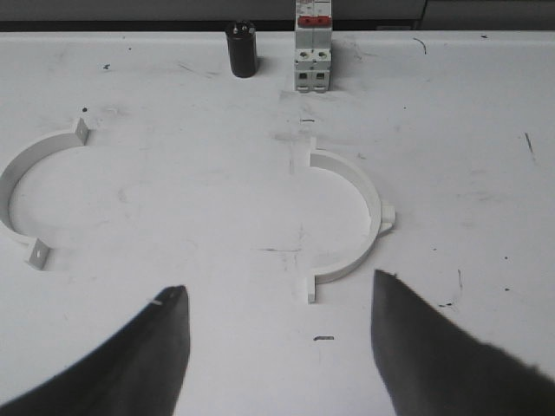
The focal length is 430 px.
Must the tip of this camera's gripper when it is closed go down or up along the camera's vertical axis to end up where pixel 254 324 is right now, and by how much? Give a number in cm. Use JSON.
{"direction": "down", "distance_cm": 6.6}

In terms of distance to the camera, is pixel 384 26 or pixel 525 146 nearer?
pixel 525 146

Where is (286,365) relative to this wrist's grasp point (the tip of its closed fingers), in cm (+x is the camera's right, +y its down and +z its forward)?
(0.6, 9.1, 19.8)

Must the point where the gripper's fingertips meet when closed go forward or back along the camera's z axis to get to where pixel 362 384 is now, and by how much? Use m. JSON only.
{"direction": "forward", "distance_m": 0.190}

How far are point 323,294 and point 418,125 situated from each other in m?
0.199

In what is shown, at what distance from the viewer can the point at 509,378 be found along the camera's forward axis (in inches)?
2.71

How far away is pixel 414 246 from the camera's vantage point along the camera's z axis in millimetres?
359

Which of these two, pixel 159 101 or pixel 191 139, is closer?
pixel 191 139

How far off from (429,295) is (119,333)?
0.296m

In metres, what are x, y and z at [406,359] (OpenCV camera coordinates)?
(0.028, 0.035, 0.092)

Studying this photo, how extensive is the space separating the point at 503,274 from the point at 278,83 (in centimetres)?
28.2

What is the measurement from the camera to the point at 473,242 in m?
0.359

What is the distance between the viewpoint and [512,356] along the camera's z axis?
0.312 m

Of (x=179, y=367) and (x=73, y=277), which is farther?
(x=73, y=277)

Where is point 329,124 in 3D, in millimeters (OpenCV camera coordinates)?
(55, -74, 430)

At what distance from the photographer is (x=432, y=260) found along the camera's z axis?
352mm

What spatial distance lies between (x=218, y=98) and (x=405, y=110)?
0.635ft

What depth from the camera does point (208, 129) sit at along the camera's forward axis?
43.3 centimetres

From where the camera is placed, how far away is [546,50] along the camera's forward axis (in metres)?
0.469

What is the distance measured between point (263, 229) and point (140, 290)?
0.113m

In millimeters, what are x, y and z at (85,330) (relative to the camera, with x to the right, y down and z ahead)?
(-147, 103, 334)

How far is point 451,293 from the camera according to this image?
1.107 feet

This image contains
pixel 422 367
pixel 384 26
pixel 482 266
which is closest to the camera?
pixel 422 367

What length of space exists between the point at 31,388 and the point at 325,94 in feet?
1.197

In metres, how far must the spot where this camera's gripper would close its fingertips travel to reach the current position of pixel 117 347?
0.048

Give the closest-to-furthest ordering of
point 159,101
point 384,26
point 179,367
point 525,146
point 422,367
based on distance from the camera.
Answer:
point 422,367, point 179,367, point 525,146, point 159,101, point 384,26

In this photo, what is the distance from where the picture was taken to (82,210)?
389 mm
